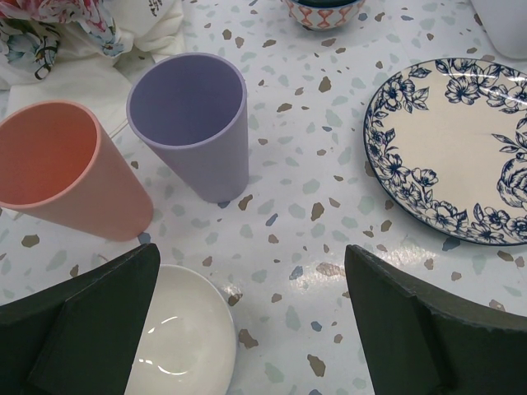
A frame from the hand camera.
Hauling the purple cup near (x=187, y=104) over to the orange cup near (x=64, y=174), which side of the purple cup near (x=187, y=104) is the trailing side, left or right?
right
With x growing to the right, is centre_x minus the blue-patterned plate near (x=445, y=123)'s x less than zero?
yes
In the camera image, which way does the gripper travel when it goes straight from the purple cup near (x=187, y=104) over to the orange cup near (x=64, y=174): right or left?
left
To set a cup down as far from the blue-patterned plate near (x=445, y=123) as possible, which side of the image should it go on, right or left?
left
